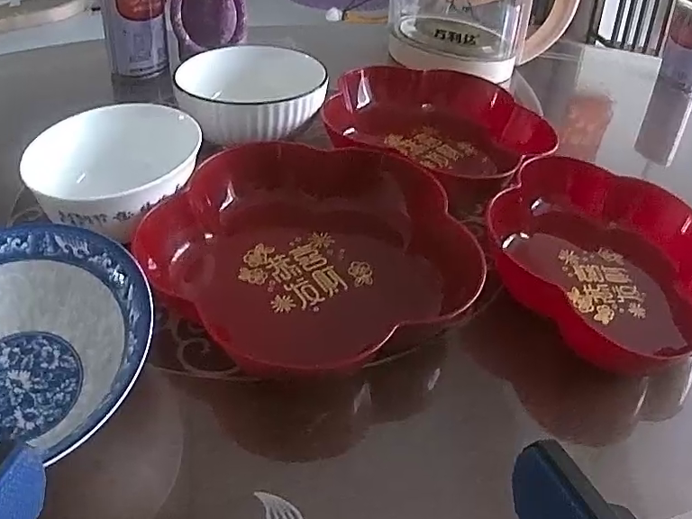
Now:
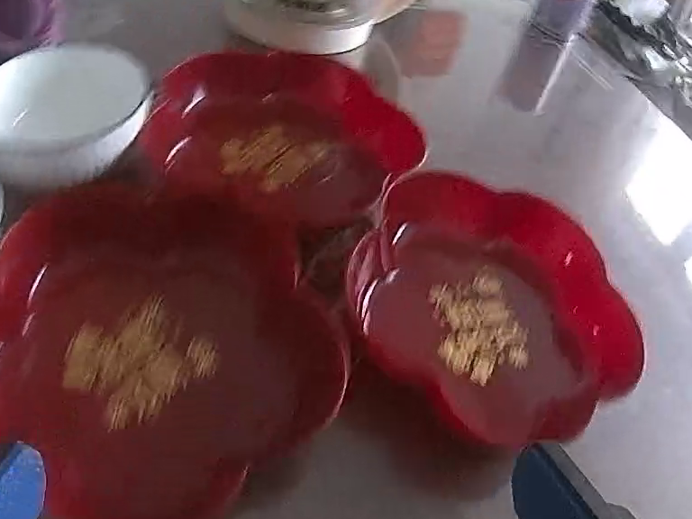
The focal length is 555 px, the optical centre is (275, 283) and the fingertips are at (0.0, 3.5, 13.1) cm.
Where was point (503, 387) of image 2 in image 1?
[622, 329]
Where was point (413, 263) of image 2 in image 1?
[545, 230]
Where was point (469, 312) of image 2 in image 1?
[595, 271]
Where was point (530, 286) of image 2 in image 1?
[647, 263]
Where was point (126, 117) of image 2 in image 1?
[311, 90]
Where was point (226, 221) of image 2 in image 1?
[389, 170]
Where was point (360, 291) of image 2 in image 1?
[499, 238]
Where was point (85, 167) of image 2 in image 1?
[271, 127]
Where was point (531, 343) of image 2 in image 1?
[647, 303]
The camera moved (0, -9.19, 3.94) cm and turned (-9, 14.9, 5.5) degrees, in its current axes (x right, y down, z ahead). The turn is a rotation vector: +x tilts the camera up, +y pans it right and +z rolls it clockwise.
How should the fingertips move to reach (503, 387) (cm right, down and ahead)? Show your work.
In image 1: (622, 329)
Lens distortion: noticeable, but triangulation still works here
With the camera's turn undone = (622, 329) rotated by (9, -14.9, -5.5) degrees = (445, 218)
Parallax in y = 218 - 387 = -169 px
Pixels from centre = 218 - 283 = -65 px
Depth = (focal length × move down - pixels from centre × move ahead) / parallax = (555 × (-9.19) - (-65) × 3.94) / (-169) = (-5100.45 - (-256.1)) / (-169) = -4844.35 / (-169) = 28.7 cm
Right of the camera ≈ 12.6 cm
Down from the camera ≈ 5.8 cm
Offset = (right, down, depth) - fingertips = (12.6, 5.8, 28.7) - (0.0, 3.5, 13.1) = (12.6, 2.3, 15.6) cm
Is that point where the fingertips would close? no
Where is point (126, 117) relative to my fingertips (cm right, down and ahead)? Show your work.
In image 1: (311, 90)
Lens distortion: small
With the camera's turn undone = (311, 90) rotated by (9, -14.9, -5.5) degrees = (137, -16)
Parallax in y = -16 - 117 = -133 px
Pixels from centre = -16 - 283 = -299 px
Depth = (focal length × move down - pixels from centre × move ahead) / parallax = (555 × (-9.19) - (-299) × 3.94) / (-133) = (-5100.45 - (-1178.06)) / (-133) = -3922.39 / (-133) = 29.5 cm
Right of the camera ≈ -8.4 cm
Down from the camera ≈ -9.4 cm
Offset = (right, down, depth) - fingertips = (-8.4, -9.4, 29.5) - (0.0, 3.5, 13.1) = (-8.4, -12.9, 16.4) cm
Is that point where the fingertips would close? no
